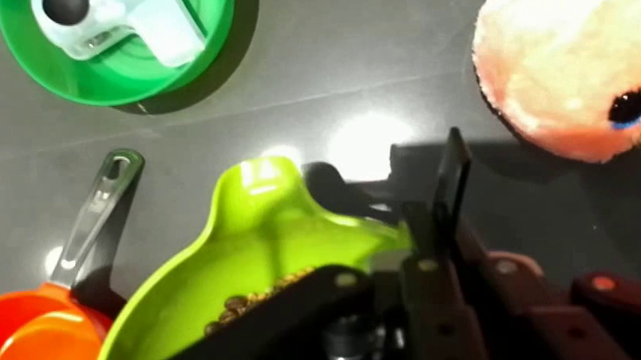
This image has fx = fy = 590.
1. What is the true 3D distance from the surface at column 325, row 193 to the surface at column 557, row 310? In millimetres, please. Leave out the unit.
215
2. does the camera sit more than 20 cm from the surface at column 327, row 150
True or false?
True.
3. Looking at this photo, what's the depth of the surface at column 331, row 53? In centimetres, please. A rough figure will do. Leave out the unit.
31
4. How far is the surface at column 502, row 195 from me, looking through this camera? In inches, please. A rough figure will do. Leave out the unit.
12
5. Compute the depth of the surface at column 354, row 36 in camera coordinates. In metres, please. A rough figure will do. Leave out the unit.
0.31
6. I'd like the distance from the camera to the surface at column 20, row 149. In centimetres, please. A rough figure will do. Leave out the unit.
35
